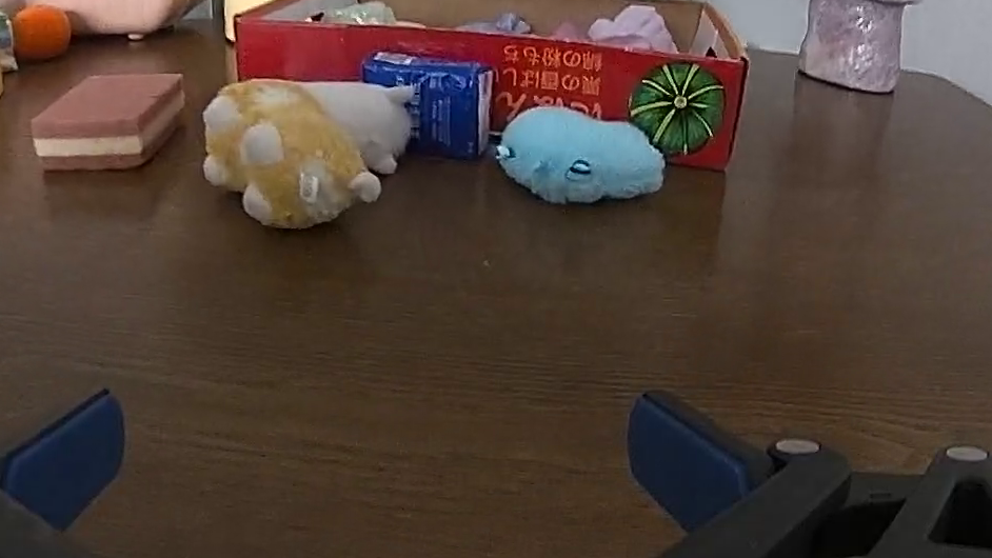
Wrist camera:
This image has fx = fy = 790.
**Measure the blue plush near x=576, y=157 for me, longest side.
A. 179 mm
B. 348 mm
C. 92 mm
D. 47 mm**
C

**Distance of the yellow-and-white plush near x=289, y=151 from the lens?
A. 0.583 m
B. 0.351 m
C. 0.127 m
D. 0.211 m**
B

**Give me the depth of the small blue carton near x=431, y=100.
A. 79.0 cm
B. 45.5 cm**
B

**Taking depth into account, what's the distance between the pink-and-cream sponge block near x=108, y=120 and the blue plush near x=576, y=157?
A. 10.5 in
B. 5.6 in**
A

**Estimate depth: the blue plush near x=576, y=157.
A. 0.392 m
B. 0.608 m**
A

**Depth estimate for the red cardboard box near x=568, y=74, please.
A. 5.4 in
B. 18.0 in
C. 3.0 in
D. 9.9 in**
B

